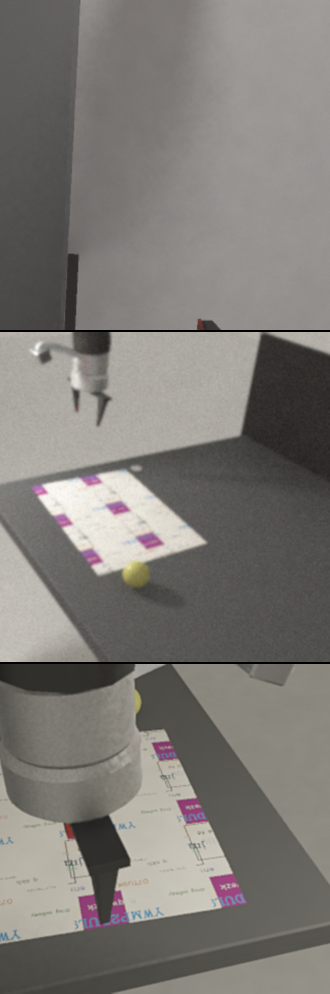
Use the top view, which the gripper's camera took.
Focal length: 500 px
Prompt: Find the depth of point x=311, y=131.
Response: 1.119 m

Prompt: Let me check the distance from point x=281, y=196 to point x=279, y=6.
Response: 0.403 m

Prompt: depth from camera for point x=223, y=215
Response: 1.155 m

